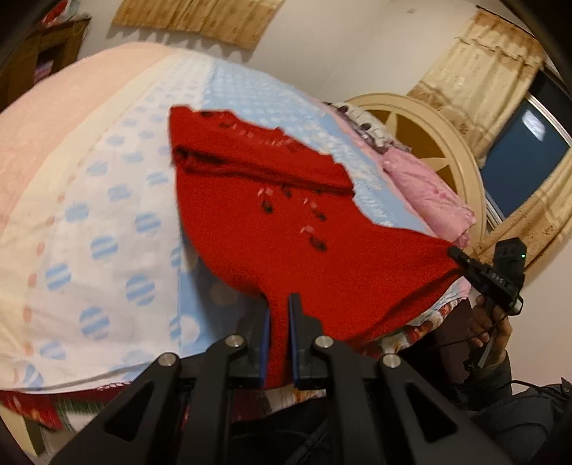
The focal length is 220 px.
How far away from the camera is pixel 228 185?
29.7cm

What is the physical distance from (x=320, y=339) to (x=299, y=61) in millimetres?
2632

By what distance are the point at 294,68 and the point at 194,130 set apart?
233.6 centimetres

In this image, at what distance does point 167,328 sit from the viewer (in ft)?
0.551

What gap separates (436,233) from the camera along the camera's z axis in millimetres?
760

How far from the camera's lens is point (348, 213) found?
42.1 centimetres

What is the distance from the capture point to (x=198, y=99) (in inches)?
17.27

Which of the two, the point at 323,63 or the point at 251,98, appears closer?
the point at 251,98

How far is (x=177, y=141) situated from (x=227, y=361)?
0.304 m

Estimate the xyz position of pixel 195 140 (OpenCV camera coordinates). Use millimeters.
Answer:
(-125, -154, 280)

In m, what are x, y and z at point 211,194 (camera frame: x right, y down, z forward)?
(-0.089, -0.065, 0.271)

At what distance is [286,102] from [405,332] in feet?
3.023

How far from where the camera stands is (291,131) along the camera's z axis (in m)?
0.579

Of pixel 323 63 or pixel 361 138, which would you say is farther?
pixel 323 63

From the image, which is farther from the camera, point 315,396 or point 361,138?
point 361,138

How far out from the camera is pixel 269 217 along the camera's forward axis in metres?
0.298

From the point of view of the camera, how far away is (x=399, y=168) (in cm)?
87.5

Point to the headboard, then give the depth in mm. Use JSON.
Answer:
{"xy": [447, 142], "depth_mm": 997}
